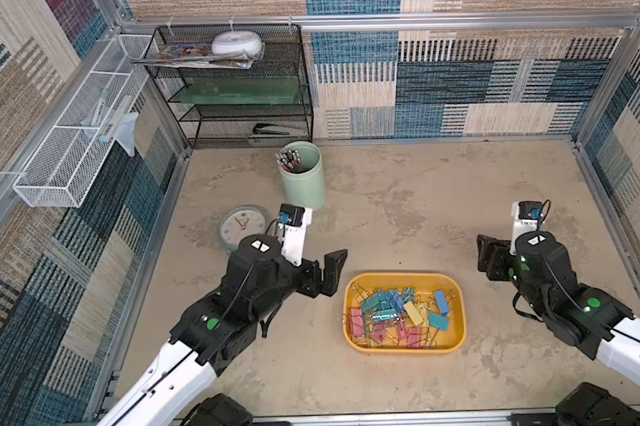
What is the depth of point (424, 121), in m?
1.227
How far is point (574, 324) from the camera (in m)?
0.552
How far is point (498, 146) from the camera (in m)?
1.227
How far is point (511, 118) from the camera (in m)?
1.222
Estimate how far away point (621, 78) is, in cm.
107.2
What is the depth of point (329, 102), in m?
1.167
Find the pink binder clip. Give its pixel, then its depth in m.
(357, 319), 0.866 m
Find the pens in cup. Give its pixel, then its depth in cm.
(289, 160), 95.5 cm
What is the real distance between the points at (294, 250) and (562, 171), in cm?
84.4
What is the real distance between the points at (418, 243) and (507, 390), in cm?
35.9
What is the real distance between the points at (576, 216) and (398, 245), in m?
0.466
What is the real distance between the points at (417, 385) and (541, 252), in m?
0.407
